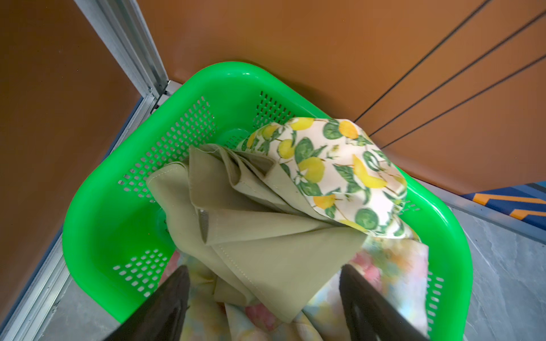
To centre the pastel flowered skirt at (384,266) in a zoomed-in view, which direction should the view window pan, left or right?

Right

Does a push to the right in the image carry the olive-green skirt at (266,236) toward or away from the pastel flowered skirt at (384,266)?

Toward

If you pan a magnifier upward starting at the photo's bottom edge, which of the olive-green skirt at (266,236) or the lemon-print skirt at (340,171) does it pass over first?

The olive-green skirt

